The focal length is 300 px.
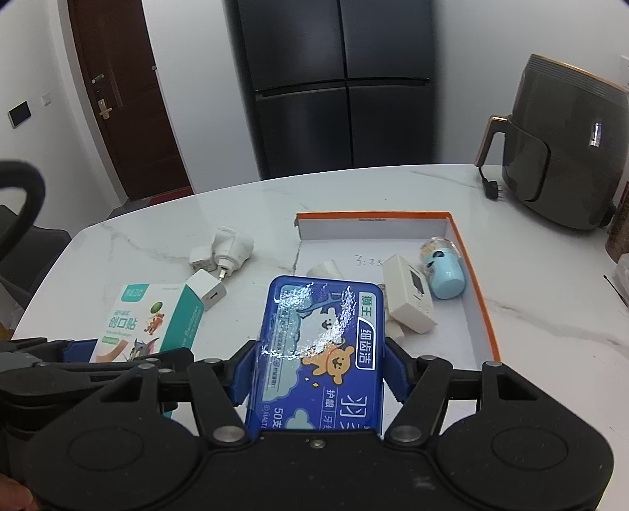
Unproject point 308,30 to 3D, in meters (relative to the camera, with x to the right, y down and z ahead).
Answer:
(-0.029, -0.927, 0.995)

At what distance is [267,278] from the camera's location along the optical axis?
41.6 cm

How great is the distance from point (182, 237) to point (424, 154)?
49.30 inches

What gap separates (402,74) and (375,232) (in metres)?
1.08

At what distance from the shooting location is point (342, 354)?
116 millimetres

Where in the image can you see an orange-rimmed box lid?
(470,274)

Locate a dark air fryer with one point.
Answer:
(567,151)

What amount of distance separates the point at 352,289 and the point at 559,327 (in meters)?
0.34

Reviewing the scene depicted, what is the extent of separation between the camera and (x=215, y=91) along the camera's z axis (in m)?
1.10

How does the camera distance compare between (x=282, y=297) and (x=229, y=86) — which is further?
(x=229, y=86)

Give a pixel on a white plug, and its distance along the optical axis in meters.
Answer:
(324, 270), 0.332 meters

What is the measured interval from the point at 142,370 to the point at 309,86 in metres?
1.33

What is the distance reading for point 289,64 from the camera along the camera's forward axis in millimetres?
1089

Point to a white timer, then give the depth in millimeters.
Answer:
(409,293), 296 millimeters

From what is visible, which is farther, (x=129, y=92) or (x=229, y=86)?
(x=129, y=92)

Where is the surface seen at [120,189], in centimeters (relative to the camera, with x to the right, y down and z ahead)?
(-165.4, -58.6, 218.1)

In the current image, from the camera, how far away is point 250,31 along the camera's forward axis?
0.98 metres

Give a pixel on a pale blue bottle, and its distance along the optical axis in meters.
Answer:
[444,269], 0.332 meters

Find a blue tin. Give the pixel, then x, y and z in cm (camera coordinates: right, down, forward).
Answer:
(320, 346), at (0.2, 3.6, 11.8)

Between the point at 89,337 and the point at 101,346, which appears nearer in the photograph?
the point at 101,346

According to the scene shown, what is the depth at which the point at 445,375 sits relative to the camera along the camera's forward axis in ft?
0.26

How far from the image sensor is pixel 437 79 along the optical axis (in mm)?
1154

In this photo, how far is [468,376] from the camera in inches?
3.24
